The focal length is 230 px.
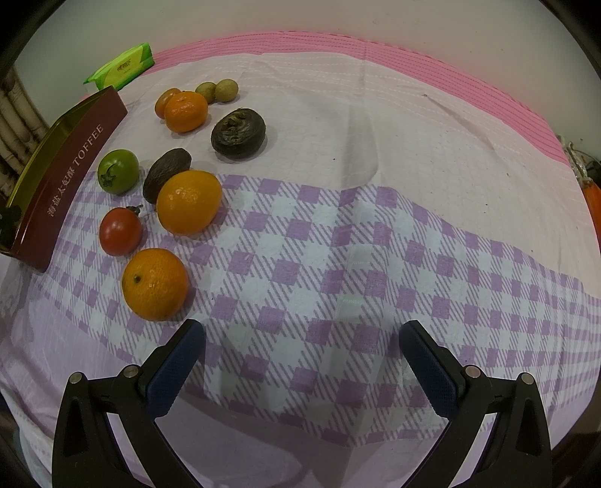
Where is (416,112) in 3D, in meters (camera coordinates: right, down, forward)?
(0.118, -0.147, 0.184)

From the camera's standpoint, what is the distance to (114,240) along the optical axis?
111mm

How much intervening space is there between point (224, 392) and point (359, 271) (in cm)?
9.8

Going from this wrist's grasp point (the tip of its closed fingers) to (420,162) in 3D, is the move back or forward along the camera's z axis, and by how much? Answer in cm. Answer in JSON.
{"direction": "forward", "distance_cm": 3.0}

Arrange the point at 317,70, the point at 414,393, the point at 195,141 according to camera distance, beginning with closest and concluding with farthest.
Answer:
the point at 414,393, the point at 195,141, the point at 317,70

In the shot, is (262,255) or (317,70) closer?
(262,255)

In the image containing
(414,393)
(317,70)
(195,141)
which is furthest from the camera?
(317,70)

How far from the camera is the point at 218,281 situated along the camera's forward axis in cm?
12.5

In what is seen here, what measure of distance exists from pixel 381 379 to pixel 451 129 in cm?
24.1

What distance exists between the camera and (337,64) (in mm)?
220

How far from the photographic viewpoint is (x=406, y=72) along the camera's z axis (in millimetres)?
227

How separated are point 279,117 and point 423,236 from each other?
151mm

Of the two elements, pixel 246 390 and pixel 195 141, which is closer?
pixel 246 390

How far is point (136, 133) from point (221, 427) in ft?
0.919

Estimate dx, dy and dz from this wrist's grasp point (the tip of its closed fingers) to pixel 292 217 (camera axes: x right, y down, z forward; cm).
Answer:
(-0.7, -5.9, 1.1)

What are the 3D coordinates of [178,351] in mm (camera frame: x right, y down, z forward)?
(-52, 41, 82)

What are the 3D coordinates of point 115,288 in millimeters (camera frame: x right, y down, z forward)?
(-129, 23, 120)

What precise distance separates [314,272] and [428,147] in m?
0.152

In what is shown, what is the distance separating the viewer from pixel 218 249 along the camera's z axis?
5.21 inches

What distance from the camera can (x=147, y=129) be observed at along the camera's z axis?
0.180 metres

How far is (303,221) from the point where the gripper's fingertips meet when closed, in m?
0.058

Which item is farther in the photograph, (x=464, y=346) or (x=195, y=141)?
(x=195, y=141)

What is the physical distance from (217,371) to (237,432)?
3.7cm

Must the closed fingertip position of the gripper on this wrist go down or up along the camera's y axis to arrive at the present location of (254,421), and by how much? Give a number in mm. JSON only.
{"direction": "down", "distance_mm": 51}

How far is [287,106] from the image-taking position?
182 mm

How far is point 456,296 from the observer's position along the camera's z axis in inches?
4.80

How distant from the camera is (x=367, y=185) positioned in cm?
13.5
